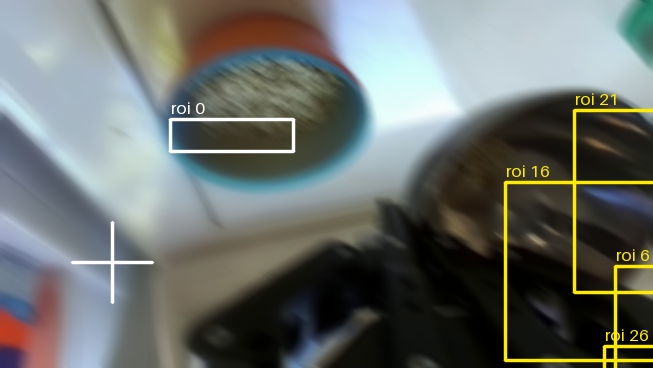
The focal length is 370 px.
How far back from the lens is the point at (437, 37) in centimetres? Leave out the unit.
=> 25.9
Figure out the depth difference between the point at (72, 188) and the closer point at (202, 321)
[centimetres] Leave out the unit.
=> 32.5
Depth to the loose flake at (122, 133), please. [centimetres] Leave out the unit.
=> 26.8
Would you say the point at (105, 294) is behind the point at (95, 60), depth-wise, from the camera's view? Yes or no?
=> Yes
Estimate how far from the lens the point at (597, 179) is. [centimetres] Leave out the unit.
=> 17.1
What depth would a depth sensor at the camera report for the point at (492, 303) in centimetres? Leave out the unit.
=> 9.0
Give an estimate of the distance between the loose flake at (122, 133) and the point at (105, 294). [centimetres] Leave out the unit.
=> 30.1
